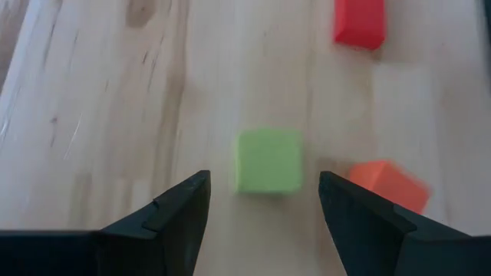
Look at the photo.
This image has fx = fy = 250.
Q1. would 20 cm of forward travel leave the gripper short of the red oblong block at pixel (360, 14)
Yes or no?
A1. no

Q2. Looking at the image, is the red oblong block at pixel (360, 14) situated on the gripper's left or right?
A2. right

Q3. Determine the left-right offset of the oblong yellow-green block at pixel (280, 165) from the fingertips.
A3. 0.7 cm to the right

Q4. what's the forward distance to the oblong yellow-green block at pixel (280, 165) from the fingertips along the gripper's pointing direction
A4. 2.0 cm

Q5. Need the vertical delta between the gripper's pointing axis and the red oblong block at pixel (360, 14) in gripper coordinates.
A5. 7.8 cm up

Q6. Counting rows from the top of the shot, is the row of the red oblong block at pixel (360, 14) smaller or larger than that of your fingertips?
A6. smaller

